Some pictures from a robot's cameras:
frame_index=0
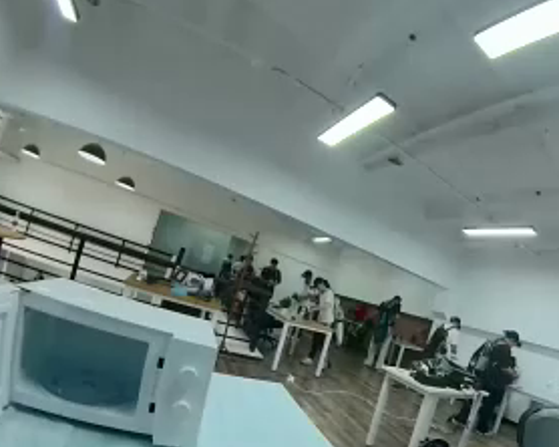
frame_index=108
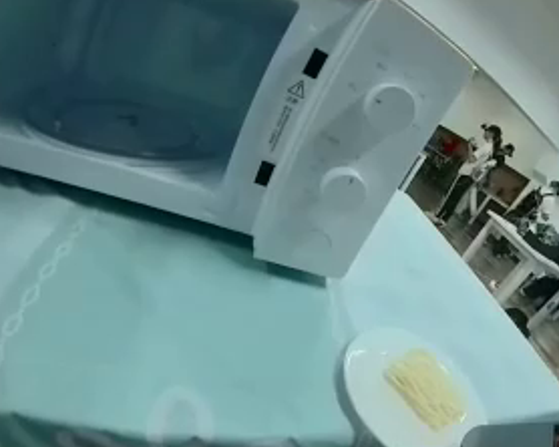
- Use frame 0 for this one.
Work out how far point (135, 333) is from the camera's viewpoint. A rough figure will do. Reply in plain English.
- Point (135, 333) has a depth from the camera of 0.6 m.
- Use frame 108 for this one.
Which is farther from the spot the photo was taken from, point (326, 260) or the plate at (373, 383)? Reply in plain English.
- Comparing how far point (326, 260) and the plate at (373, 383) are from the camera, the farther is point (326, 260).
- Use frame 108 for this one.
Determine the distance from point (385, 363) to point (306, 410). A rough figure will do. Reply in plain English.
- Measured in 3D, the distance from point (385, 363) to point (306, 410) is 0.1 m.
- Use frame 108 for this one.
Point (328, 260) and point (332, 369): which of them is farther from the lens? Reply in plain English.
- Comparing point (328, 260) with point (332, 369), the object at greater depth is point (328, 260).
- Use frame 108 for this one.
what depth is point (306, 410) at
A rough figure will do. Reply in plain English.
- In camera coordinates, point (306, 410) has a depth of 0.2 m.
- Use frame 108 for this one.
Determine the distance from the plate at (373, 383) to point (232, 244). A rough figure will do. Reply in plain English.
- As the crow flies, the plate at (373, 383) to point (232, 244) is 0.2 m.
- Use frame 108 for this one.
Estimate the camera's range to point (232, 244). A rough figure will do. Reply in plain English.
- From the lens, point (232, 244) is about 0.3 m away.
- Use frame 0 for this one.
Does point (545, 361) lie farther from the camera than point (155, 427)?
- yes
